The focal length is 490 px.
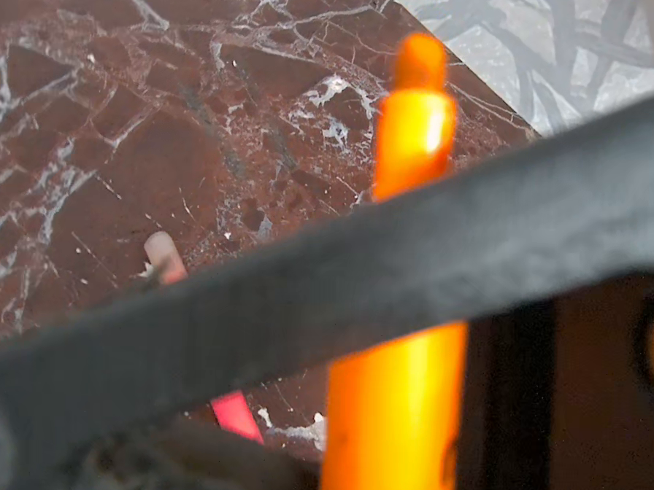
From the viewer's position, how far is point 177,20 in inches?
16.22

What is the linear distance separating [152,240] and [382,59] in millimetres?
302

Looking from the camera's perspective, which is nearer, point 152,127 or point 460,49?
point 152,127

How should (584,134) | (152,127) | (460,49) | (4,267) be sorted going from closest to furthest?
(584,134) < (4,267) < (152,127) < (460,49)

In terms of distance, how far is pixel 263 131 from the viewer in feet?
1.227

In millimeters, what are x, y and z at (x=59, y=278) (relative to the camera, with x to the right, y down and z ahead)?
(-138, 17, 259)

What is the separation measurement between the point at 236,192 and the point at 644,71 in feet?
1.417

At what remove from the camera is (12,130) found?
0.991ft

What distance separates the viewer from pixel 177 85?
37.0cm

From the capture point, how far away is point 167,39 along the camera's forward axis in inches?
15.57

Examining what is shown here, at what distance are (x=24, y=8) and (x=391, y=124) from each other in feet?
1.278

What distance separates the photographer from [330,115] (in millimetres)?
410

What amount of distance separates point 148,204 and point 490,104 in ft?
1.178

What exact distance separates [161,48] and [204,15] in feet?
0.200

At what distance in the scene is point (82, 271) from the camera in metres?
0.265

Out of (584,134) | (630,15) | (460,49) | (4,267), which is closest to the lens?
(584,134)

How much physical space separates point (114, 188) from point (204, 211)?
0.173 ft

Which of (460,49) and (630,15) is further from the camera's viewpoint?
(460,49)

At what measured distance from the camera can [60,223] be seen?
278 mm

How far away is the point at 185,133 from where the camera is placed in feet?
1.136

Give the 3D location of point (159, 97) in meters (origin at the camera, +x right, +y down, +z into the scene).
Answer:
(-0.116, -0.094, 0.357)

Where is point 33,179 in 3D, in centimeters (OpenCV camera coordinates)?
(-16.5, -3.3, 28.8)

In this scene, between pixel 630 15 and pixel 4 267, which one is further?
pixel 630 15
